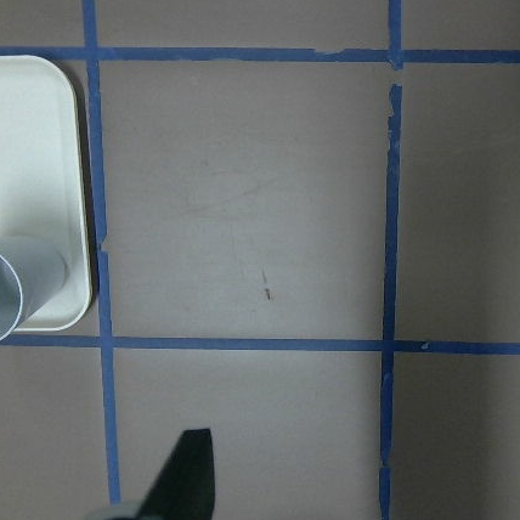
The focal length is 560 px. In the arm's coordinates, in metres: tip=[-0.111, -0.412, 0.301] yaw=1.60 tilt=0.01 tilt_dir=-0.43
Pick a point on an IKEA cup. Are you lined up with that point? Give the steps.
IKEA cup: at (1, 277)
Going straight down, the gripper lands at: (357, 260)
Gap right in the image ≈ -0.291 m
Gap up in the image ≈ -0.006 m
Image right, in the arm's axes = (cos(yaw), sin(yaw)) = (cos(1.60), sin(1.60)) = (-0.029, 1.000)
Image up, in the arm's axes = (-sin(yaw), cos(yaw)) = (-1.000, -0.029)
Move = gap right × image right + gap up × image up = -0.291 × (-0.029, 1.000) + (-0.006) × (-1.000, -0.029) = (0.014, -0.291) m
Target = tip + move = (-0.111, -0.412) + (0.014, -0.291) = (-0.097, -0.703) m
Length of the move = √(0.014² + (-0.291)²) = 0.291 m
Lined up (within 0.02 m)? 0.291 ≥ 0.02, so no
